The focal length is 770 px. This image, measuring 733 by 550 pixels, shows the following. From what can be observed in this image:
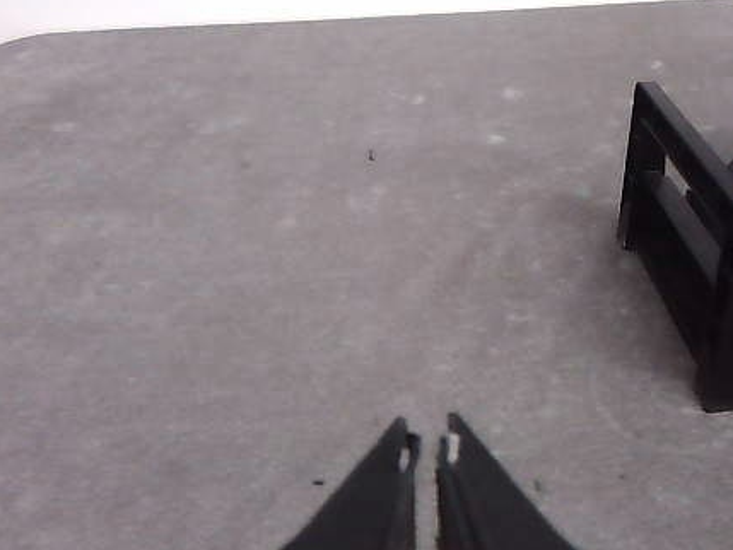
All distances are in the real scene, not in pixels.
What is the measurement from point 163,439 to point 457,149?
255mm

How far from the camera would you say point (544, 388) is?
29.1 cm

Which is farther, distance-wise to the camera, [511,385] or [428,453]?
[511,385]

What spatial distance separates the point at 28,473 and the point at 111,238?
0.157 m

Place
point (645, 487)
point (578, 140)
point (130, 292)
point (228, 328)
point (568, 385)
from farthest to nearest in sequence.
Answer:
point (578, 140) → point (130, 292) → point (228, 328) → point (568, 385) → point (645, 487)

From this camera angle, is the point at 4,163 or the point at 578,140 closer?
the point at 578,140

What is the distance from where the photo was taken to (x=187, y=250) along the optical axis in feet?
1.302

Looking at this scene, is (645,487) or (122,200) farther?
(122,200)

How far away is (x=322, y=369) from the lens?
31.3 cm

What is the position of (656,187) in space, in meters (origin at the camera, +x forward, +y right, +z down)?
(0.330, 0.127, -0.038)

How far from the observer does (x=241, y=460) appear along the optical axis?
0.278 metres

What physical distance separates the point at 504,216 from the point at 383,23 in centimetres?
34.7

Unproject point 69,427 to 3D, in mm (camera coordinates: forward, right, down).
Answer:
(301, -110, 57)

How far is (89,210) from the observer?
1.441 feet

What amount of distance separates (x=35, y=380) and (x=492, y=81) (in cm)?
36.6

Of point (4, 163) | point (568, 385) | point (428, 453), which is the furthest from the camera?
point (4, 163)

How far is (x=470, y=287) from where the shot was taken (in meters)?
0.348

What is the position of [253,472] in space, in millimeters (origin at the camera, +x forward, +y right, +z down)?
(273, -38, 68)

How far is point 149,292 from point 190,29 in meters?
0.413

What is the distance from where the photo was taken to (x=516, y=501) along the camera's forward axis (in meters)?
0.095

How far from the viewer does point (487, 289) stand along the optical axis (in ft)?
1.135

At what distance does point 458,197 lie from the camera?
16.40 inches

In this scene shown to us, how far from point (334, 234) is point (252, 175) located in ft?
0.289
